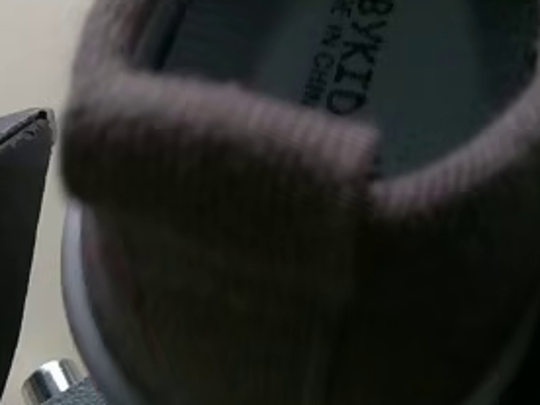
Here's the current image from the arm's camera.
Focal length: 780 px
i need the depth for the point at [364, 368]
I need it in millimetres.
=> 68 mm
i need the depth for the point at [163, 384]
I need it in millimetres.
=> 73 mm
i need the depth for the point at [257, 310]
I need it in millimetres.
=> 64 mm
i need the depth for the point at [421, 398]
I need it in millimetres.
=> 73 mm
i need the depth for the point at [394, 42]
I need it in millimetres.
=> 89 mm
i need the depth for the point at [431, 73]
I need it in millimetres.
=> 86 mm
